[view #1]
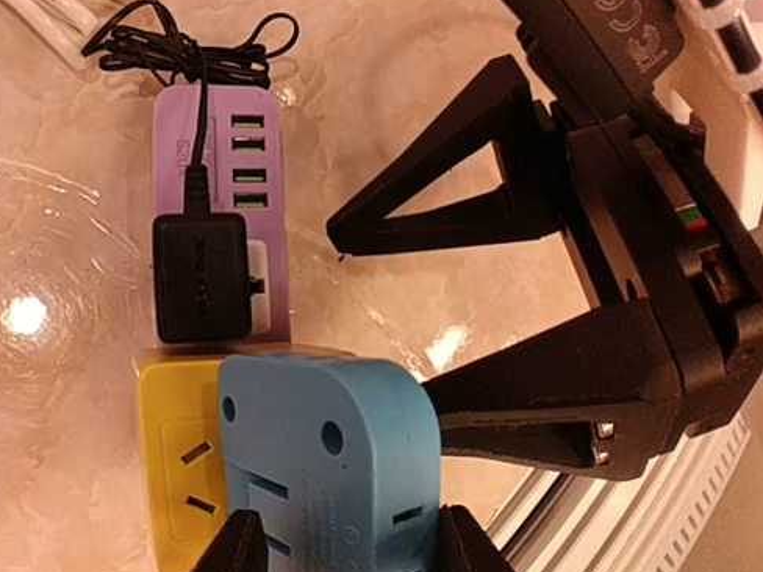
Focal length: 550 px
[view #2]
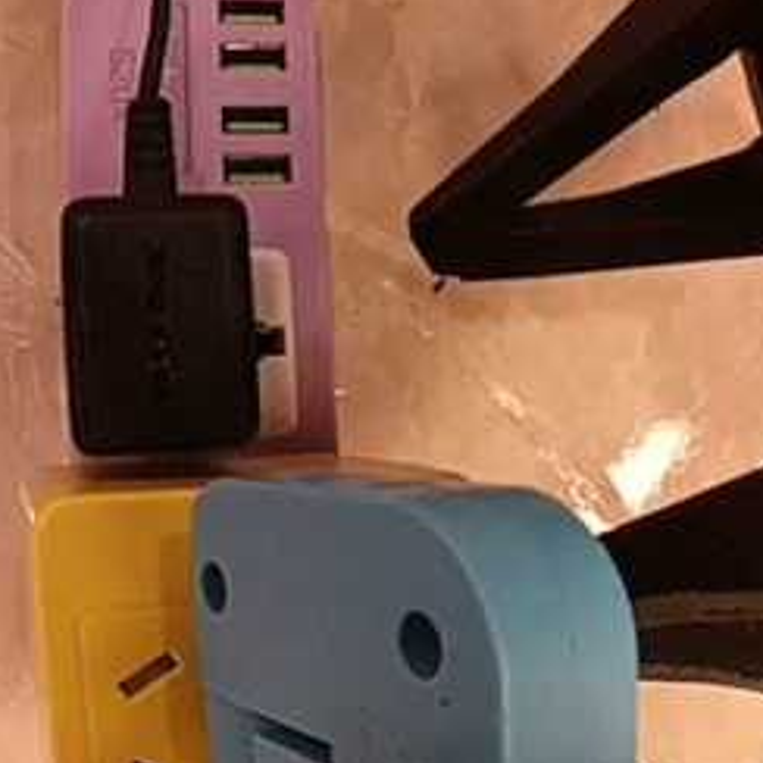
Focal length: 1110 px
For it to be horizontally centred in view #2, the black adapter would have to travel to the right.
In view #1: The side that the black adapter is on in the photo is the left.
